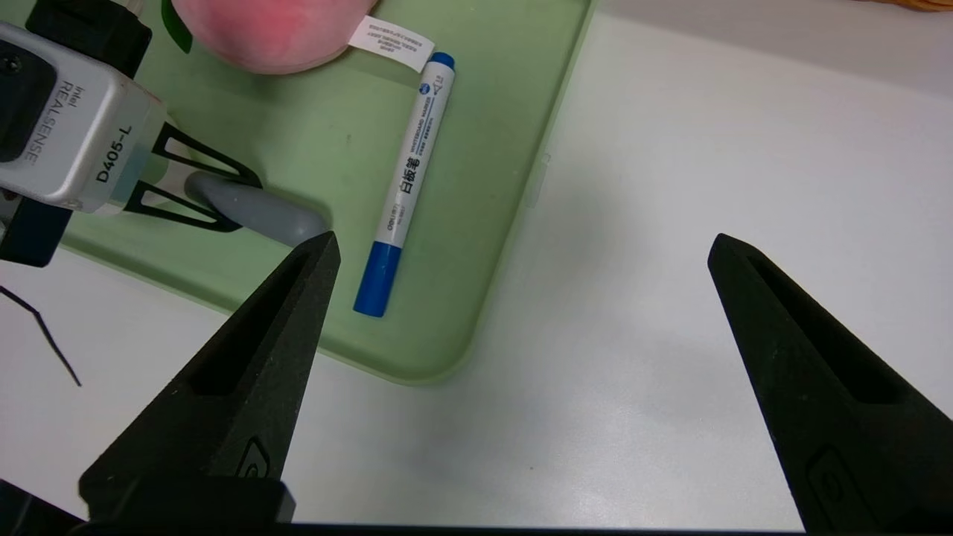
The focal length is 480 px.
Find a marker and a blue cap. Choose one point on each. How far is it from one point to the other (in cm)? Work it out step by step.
Marker: at (438, 71), depth: about 25.4 cm
Blue cap: at (385, 254), depth: about 25.1 cm
Difference across the image: about 10.0 cm
Depth difference = 25.4 - 25.1 = 0.3 cm
Total distance = sqrt(difference across the image^2 + depth difference^2) = sqrt(10.0^2 + 0.3^2) = 10.0 cm
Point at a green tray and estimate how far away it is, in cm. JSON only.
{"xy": [309, 125], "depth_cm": 27.9}
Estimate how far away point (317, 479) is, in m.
0.259
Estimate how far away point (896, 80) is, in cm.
24.4
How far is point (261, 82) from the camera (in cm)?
28.6
